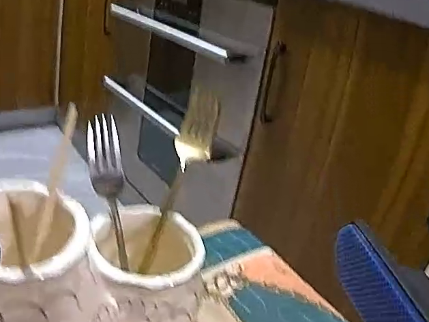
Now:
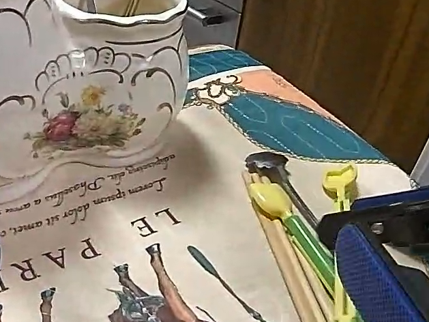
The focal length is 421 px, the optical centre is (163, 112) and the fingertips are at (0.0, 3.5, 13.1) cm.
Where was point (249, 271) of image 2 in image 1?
out of view
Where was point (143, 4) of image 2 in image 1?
[165, 241]
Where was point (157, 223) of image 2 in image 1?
out of view
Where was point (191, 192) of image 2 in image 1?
out of view
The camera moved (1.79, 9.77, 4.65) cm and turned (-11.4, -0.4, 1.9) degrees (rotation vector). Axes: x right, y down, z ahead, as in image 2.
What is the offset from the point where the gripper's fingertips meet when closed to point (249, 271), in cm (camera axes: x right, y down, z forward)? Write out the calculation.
Same point in image 1: out of view, so can't triangulate
Depth ~ 20.0 cm
Right of the camera ~ 4.4 cm
Down from the camera ~ 8.1 cm
Offset = (right, down, depth) - fingertips = (4.4, 8.1, 20.0) - (0.0, 3.5, 13.1) = (4.4, 4.6, 6.9) cm
If I closed now, would that point be between the fingertips? no
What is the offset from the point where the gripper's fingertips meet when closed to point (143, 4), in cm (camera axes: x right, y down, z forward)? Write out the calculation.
Same point in image 1: (165, 241)
Lens distortion: small
Without the rotation = (165, 241) rotated by (11.4, 0.4, -1.9) degrees = (171, 153)
Parallax in y = 153 - 4 = 149 px
Pixels from centre = 153 - 112 = 41 px
Depth = (focal length * move down - pixels from centre * move ahead) / parallax = (421 * 9.77 - 41 * 4.65) / 149 = (4113.17 - 190.65) / 149 = 3922.52 / 149 = 26.3 cm
Right of the camera ~ -1.3 cm
Down from the camera ~ -6.9 cm
Offset = (right, down, depth) - fingertips = (-1.3, -6.9, 26.3) - (0.0, 3.5, 13.1) = (-1.3, -10.4, 13.2) cm
If I closed now, would that point be between the fingertips? no
